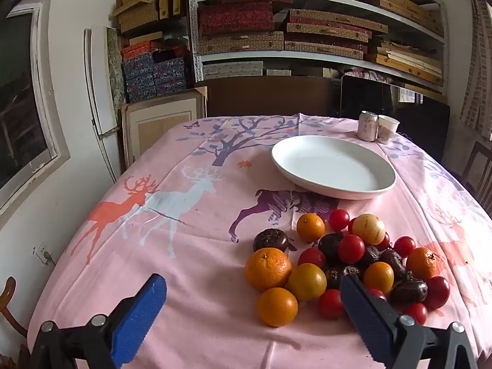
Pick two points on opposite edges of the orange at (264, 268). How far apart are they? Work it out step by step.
Real size ≈ 4.7 cm
Opposite edges: (244, 273), (290, 263)
Size in pixels = √((290 - 244)² + (273 - 263)²) = 47 px
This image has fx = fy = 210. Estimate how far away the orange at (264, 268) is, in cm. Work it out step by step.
Distance from the camera = focal length × real size / size in pixels = 210 × 4.7 / 47 = 21.0 cm
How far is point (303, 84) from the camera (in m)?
1.130
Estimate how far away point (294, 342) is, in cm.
16.4
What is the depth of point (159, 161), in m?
0.472
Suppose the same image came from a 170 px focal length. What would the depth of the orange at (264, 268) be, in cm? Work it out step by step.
Distance from the camera = focal length × real size / size in pixels = 170 × 4.7 / 47 = 17.0 cm
